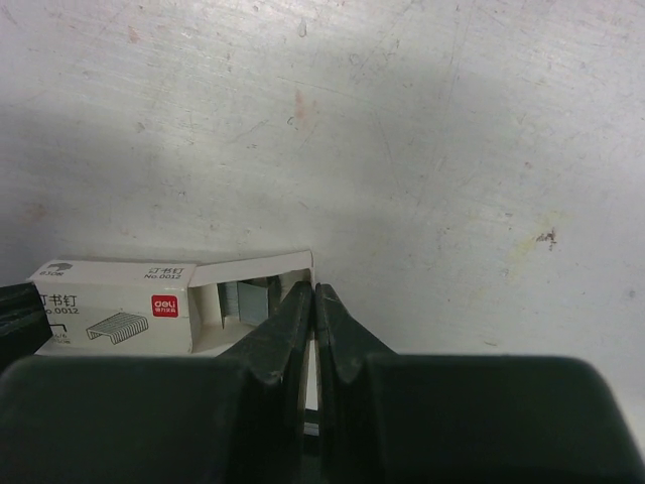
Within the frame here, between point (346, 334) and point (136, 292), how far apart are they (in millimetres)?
78

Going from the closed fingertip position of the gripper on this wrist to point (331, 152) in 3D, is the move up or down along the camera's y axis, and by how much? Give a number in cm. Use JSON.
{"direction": "up", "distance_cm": 4.8}

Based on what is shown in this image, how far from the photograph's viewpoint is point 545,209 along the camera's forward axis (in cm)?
14.1

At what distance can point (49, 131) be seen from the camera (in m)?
0.128

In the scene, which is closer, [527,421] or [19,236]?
[527,421]

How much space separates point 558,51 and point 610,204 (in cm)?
5.8

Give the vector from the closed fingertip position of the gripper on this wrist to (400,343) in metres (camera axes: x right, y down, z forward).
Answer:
(0.036, 0.024, 0.015)

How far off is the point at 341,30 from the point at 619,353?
173 millimetres

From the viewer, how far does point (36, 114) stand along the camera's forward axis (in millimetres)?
126

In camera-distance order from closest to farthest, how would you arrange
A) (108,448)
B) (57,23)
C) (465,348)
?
(108,448)
(57,23)
(465,348)

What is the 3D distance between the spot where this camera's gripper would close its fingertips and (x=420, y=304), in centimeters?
4.4

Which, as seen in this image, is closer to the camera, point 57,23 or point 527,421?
point 527,421

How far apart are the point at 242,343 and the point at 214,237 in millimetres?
66

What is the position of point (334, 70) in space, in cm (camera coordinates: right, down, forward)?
(0.4, -5.2, 12.1)

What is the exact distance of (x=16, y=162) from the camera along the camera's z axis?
132mm

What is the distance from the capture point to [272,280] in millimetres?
145

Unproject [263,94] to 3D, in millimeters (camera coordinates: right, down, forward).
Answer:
(-18, -46, 124)

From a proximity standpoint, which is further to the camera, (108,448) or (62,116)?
(62,116)

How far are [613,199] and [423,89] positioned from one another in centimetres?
8.0

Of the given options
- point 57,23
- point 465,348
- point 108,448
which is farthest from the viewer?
point 465,348

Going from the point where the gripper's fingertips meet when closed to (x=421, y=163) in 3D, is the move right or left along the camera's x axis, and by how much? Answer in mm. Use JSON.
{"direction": "right", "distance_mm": 37}

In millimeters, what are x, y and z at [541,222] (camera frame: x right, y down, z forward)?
(80, -7, 143)

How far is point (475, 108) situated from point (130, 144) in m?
0.113

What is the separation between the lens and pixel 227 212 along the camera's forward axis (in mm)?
140

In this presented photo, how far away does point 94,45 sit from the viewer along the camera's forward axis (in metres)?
0.118

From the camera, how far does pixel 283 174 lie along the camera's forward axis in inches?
5.32

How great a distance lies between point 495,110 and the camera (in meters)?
0.127
